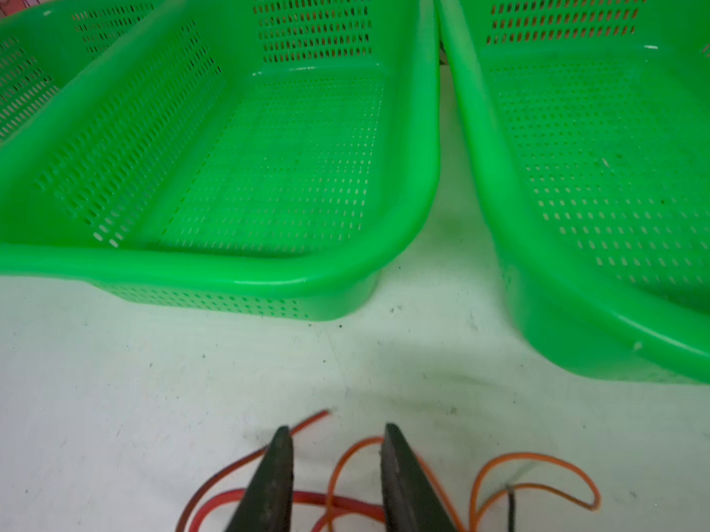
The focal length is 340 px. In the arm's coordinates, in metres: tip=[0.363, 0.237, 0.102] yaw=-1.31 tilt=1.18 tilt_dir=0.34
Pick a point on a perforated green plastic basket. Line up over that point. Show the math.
Perforated green plastic basket: at (644, 66)
Spot straight below the gripper: (363, 491)
Error right in the picture ≈ 0.279 m
Error up in the picture ≈ 0.295 m
Picture right, in the arm's axes = (cos(yaw), sin(yaw)) = (cos(-1.31), sin(-1.31)) = (0.258, -0.966)
Picture up, in the arm's axes = (-sin(yaw), cos(yaw)) = (0.966, 0.258)
Move = error right × picture right + error up × picture up = 0.279 × (0.258, -0.966) + 0.295 × (0.966, 0.258) = (0.357, -0.193) m
Target = tip + move = (0.363, 0.237) + (0.357, -0.193) = (0.720, 0.044) m
Length of the move = √(0.357² + (-0.193)²) = 0.406 m
Lined up already (within 0.02 m)? 0.406 ≥ 0.02, so no
